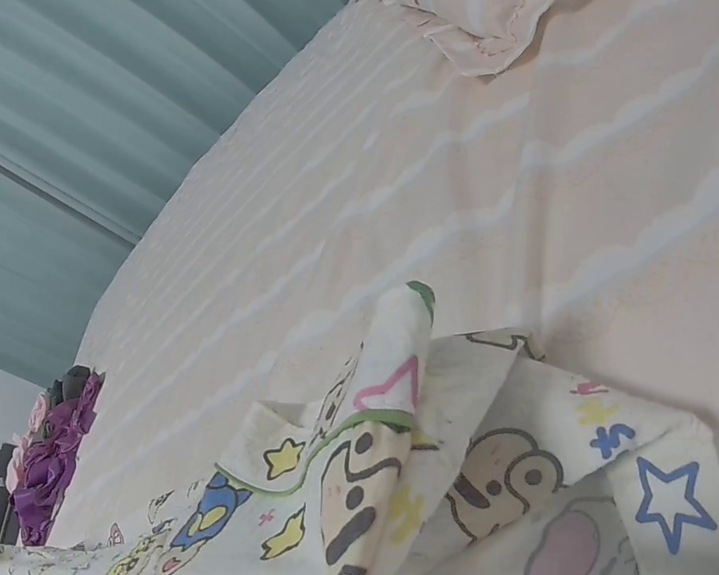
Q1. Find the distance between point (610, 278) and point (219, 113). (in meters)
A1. About 1.514 meters apart.

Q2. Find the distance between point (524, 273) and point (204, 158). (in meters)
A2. About 1.198 meters apart.

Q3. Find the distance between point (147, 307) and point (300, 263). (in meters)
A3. About 0.517 meters apart.

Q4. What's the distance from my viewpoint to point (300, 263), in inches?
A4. It's about 12.9 inches away.

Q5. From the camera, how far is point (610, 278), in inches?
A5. Roughly 5.8 inches.

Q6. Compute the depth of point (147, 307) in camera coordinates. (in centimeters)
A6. Estimated at 71.1 centimeters.

